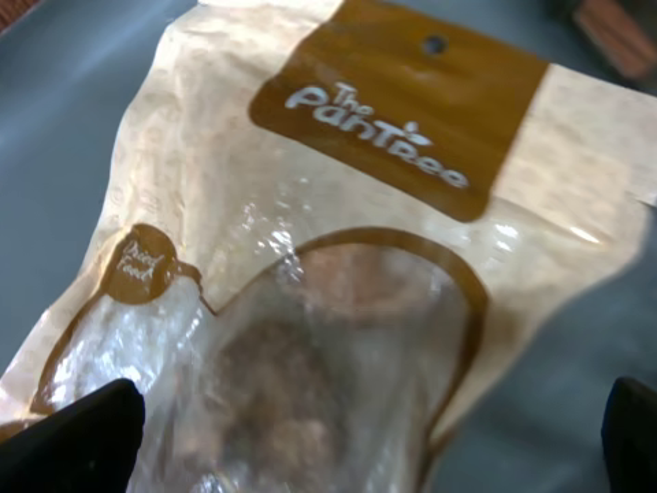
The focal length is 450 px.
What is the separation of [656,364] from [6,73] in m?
0.220

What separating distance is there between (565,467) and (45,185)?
192 millimetres

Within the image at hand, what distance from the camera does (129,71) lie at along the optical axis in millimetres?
146

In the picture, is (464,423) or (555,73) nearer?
(555,73)

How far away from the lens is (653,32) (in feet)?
0.379

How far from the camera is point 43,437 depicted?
73 mm

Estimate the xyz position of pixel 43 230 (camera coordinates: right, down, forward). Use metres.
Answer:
(-0.094, -0.005, 0.154)

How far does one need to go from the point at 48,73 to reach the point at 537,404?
0.186m

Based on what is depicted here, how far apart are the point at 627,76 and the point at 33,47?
7.00 inches

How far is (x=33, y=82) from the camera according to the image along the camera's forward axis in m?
0.144

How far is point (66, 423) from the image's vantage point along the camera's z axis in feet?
0.253

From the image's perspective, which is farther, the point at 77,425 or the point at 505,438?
the point at 505,438

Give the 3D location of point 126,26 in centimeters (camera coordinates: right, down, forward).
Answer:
(-6.2, -6.8, 14.3)

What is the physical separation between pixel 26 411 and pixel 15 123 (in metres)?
0.088

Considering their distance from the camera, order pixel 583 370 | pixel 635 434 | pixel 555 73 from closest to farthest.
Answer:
pixel 635 434 → pixel 555 73 → pixel 583 370

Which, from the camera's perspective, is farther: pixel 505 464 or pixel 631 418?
pixel 505 464

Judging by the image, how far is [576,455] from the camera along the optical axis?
0.445ft

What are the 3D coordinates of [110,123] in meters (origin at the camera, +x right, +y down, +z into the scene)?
(-0.070, -0.039, 0.148)

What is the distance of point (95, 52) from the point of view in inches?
5.68

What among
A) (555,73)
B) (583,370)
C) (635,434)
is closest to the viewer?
(635,434)

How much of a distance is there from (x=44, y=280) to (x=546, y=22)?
7.18 inches

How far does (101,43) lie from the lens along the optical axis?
0.143 meters

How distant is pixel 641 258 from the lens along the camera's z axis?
13.5 cm
